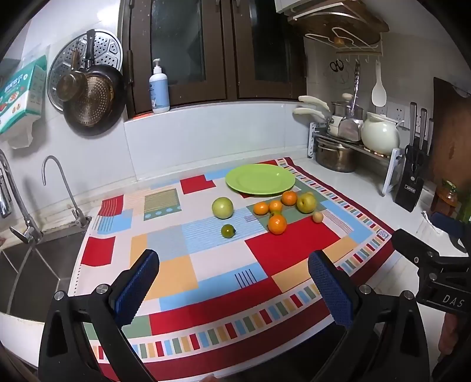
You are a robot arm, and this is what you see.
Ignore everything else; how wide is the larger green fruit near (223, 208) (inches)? 1.9 in.
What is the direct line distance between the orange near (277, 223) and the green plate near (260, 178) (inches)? 10.4 in.
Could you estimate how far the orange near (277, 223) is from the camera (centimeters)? 35.5 cm.
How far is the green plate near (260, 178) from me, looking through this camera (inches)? 23.3 in.
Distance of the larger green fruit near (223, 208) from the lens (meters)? 0.405 m.
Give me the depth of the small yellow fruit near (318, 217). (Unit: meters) 0.379 m.
